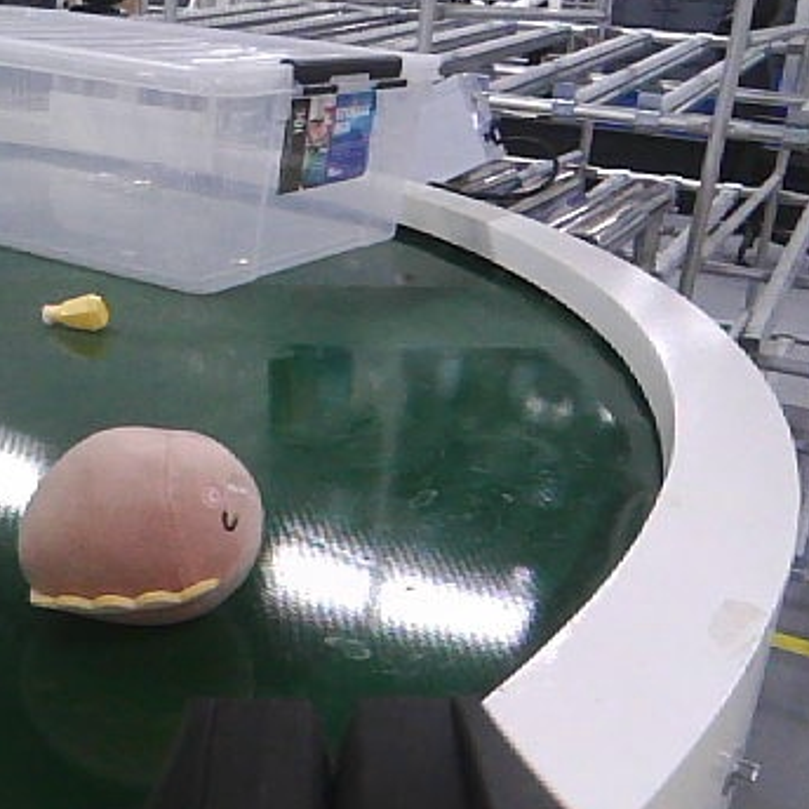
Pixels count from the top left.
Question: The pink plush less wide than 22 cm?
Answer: Yes.

